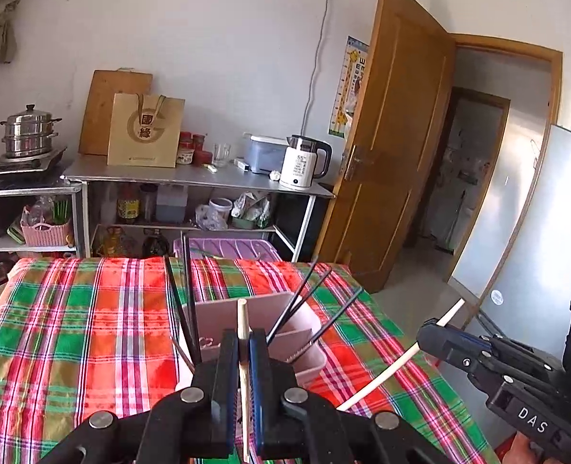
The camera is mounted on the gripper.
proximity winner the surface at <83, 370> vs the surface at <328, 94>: surface at <83, 370>
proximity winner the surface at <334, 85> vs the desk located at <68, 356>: desk located at <68, 356>
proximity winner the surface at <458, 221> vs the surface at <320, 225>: surface at <320, 225>
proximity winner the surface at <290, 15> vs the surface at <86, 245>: surface at <86, 245>
